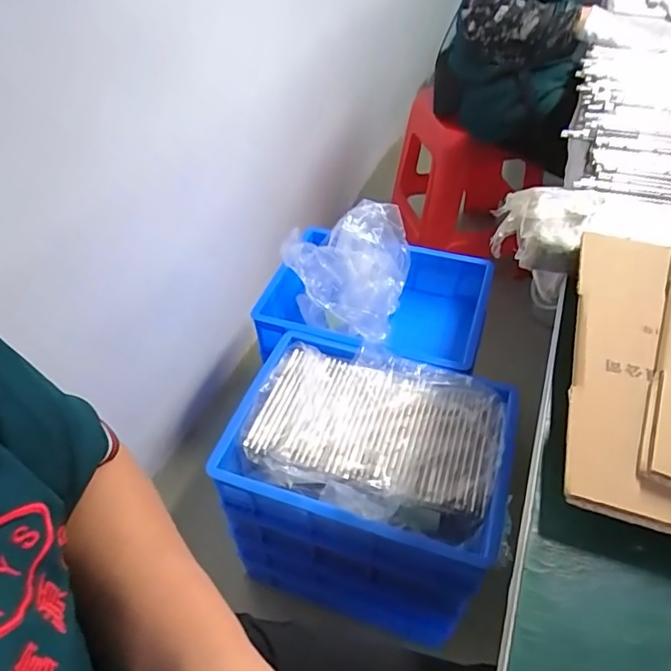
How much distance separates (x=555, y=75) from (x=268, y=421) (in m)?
1.005

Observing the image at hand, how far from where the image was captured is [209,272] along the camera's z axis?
1.322m

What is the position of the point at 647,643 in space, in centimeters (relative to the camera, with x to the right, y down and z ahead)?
(18.0, 17.8, 30.2)

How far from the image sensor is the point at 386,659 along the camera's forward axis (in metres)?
0.476

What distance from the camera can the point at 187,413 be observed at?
4.736 feet

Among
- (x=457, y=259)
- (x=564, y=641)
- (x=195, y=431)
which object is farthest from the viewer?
(x=195, y=431)

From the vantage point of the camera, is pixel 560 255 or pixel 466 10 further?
pixel 466 10

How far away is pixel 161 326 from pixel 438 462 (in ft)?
2.827

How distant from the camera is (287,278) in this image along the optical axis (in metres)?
1.087

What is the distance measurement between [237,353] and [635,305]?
113.5 cm

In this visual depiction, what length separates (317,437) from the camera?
2.590 ft

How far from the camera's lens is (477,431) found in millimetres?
783

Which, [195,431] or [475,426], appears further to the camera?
[195,431]

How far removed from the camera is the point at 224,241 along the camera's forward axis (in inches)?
49.07

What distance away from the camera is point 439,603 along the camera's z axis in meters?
0.772

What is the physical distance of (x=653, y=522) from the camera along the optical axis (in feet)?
1.079

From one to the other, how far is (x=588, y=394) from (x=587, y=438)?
3.9 centimetres

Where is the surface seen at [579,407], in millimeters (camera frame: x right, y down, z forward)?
(178, 53, 383)

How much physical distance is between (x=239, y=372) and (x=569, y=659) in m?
1.220

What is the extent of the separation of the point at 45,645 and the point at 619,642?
30.0 cm

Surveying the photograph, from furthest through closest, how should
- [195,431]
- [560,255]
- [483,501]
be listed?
[195,431] → [483,501] → [560,255]

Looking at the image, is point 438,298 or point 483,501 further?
point 438,298

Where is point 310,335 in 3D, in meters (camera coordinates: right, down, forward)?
(-0.046, 0.001, 0.956)
